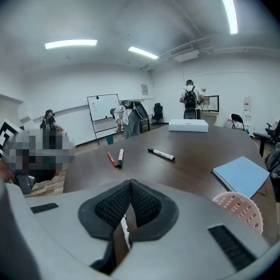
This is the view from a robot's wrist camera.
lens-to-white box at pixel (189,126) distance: 0.6 metres
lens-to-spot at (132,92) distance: 3.6 metres
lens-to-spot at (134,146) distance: 0.5 metres
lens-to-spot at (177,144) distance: 0.5 metres
